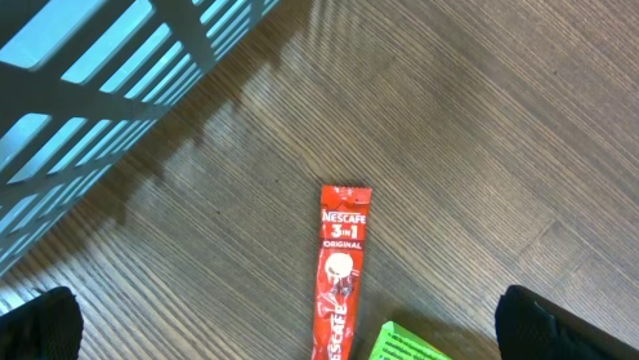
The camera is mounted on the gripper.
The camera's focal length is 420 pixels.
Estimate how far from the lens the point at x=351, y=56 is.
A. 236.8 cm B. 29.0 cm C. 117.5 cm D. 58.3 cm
B
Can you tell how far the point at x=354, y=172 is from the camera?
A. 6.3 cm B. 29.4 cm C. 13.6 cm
B
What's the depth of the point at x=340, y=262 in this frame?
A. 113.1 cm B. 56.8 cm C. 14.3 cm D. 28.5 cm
D
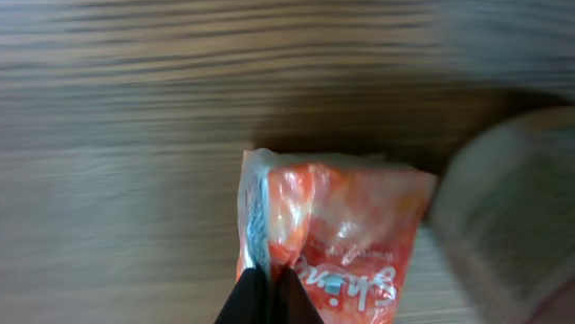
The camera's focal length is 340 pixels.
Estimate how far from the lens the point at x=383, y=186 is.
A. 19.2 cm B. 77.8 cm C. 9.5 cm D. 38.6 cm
C
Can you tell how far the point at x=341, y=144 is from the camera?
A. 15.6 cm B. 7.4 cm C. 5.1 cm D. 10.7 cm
D
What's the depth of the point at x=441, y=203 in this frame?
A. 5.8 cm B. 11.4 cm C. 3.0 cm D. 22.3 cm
B
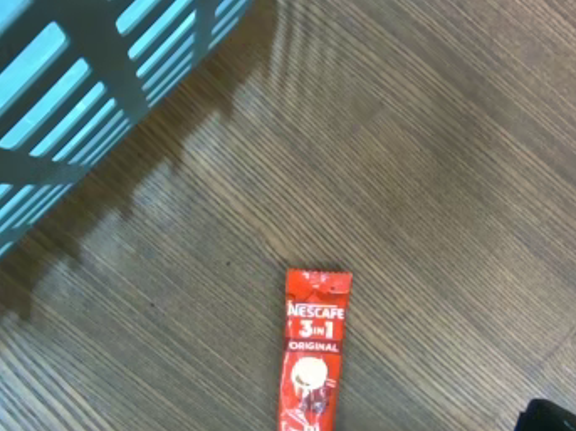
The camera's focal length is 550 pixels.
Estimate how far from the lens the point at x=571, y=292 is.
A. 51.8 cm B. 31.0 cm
B
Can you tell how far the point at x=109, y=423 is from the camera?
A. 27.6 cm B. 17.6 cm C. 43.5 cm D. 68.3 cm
A
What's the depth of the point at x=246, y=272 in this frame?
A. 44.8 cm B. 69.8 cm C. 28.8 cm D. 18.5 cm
C
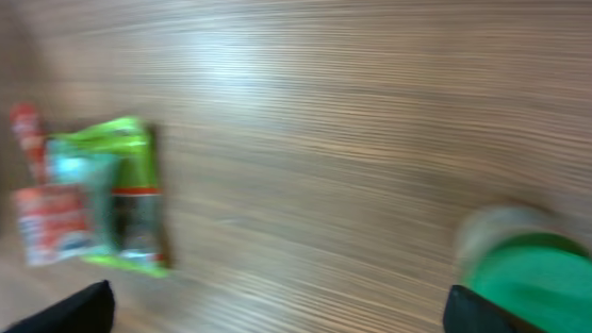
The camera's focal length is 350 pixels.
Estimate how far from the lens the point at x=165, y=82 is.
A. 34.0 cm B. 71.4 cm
A
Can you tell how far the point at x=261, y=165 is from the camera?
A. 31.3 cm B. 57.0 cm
A
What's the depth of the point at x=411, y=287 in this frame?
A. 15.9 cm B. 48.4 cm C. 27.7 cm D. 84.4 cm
C
